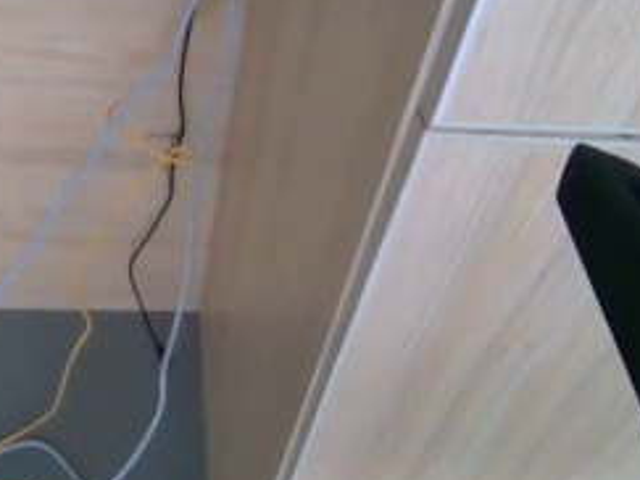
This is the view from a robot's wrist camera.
Depth estimate for the spot at pixel (48, 402), please. I need it in centimeters. Reply in plain English.
It's roughly 101.2 centimetres from the lens.
Say the depth of the spot at pixel (109, 238). I need it in centimeters. Reply in plain English.
Approximately 100.1 centimetres.
whats closer to the camera the spot at pixel (109, 196) or the spot at pixel (549, 1)
Reply in plain English.
The nearer one is the spot at pixel (549, 1).
Q: distance between the spot at pixel (330, 412) and the spot at pixel (109, 238) in centimeters? Reply in plain English.
My estimate is 54.3 centimetres.
Is the spot at pixel (67, 333) farther from the camera than the spot at pixel (330, 412)? Yes or no?
yes
Q: distance between the spot at pixel (549, 1) and the spot at pixel (109, 196) in centimeters? Reply in plain English.
70.3 centimetres or so.
Find the depth of the spot at pixel (480, 352). I need it in centimeters. Reply in plain English.
It's about 49.1 centimetres away.
Checking: how far is the spot at pixel (48, 402) from the spot at pixel (480, 352) in centimeters? Reply in plain English.
~67.7 centimetres
